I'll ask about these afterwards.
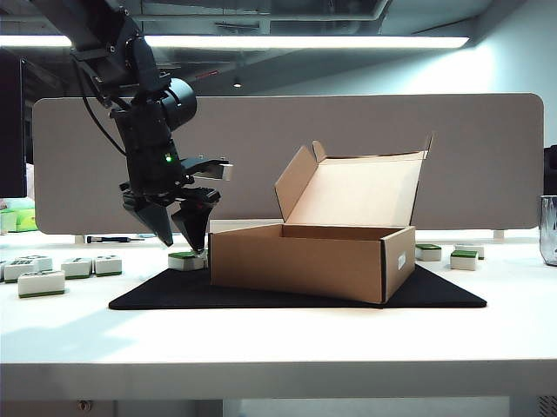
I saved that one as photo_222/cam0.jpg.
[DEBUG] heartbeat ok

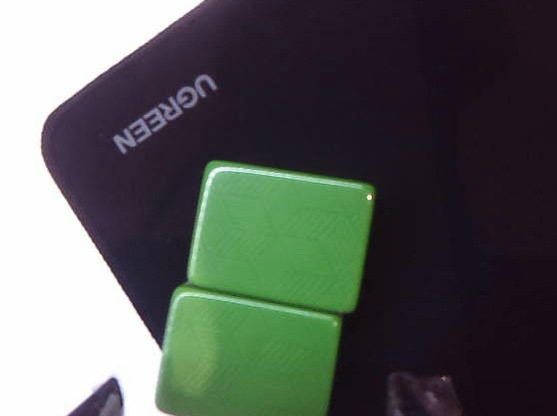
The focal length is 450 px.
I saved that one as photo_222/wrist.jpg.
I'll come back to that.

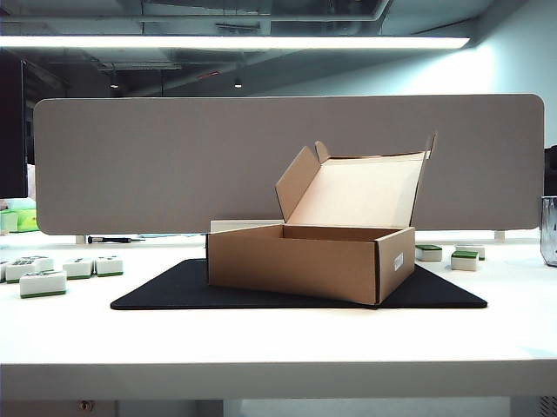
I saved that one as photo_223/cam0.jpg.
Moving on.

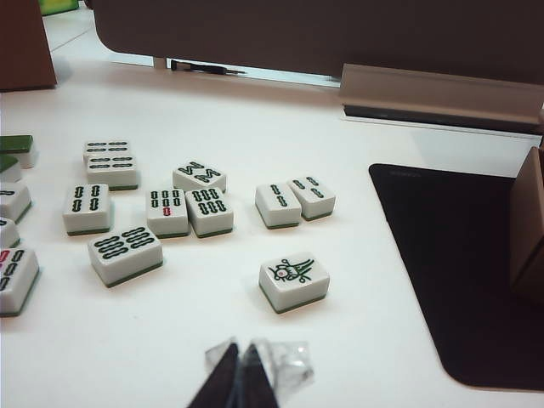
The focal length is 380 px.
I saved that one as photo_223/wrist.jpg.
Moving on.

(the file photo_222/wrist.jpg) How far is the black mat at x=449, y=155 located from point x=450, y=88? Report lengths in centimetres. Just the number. 1.9
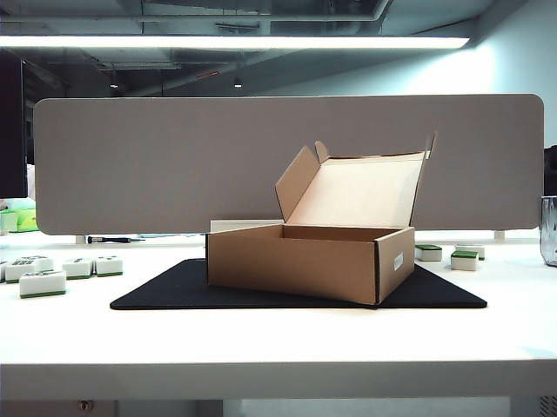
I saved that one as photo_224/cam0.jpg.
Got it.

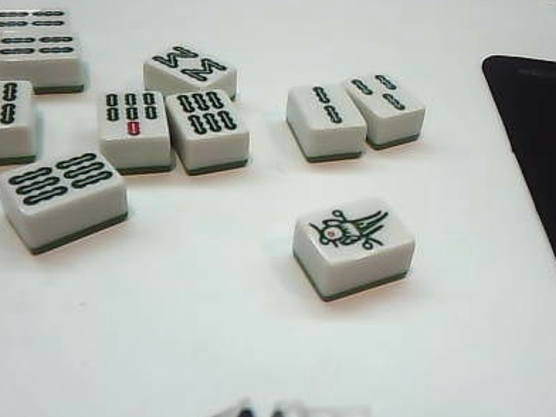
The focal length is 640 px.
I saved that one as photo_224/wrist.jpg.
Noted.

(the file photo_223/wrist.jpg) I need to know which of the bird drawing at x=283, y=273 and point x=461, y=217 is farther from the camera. point x=461, y=217
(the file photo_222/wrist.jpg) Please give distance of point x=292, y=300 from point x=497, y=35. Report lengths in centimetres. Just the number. 9.2
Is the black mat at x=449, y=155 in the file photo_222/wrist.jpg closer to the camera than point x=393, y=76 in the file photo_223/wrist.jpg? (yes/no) Yes.
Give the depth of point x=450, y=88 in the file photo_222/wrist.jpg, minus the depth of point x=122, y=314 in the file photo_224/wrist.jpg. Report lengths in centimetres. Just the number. -13.1
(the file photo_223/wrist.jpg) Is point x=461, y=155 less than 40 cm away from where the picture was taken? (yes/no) No.
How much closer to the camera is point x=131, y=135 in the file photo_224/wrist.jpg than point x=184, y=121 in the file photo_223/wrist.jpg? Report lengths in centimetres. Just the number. 21.6
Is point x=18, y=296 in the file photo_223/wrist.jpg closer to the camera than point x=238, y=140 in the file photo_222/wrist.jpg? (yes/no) No.
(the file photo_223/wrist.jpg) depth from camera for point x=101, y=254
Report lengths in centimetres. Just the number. 27.3
